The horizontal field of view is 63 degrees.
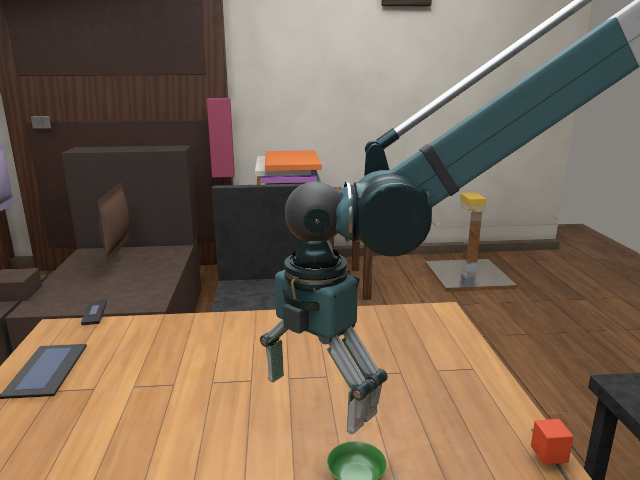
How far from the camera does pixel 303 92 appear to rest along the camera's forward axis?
3.79m

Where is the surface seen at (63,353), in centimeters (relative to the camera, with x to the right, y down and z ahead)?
(-65.6, 29.0, 132.6)

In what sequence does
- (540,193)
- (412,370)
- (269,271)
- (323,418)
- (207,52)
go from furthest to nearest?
(540,193), (207,52), (269,271), (412,370), (323,418)

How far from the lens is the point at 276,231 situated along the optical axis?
2.46 meters

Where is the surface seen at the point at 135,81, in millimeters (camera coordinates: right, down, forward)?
(-1256, -1079, 3526)

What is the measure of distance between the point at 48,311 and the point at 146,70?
1.83 meters

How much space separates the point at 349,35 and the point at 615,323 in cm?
256.8

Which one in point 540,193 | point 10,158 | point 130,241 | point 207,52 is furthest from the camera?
point 540,193

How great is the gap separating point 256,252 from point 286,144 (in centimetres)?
162.0

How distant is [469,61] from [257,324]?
3.08m

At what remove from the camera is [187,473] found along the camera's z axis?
3.118 feet

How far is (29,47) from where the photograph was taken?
3398 millimetres

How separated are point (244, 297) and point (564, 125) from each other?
10.003ft

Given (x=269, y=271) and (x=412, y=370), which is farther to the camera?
(x=269, y=271)

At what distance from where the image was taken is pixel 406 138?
3.97 metres

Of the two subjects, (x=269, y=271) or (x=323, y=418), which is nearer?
(x=323, y=418)

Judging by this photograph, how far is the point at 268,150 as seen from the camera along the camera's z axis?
12.811 ft

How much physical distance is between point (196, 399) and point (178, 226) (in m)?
2.23

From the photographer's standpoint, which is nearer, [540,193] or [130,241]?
[130,241]

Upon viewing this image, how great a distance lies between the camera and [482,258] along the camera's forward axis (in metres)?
4.12

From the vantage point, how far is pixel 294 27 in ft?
11.95

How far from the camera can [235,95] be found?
375.6cm

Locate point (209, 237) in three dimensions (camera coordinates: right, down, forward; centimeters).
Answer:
(-83.7, -1.9, 392.4)
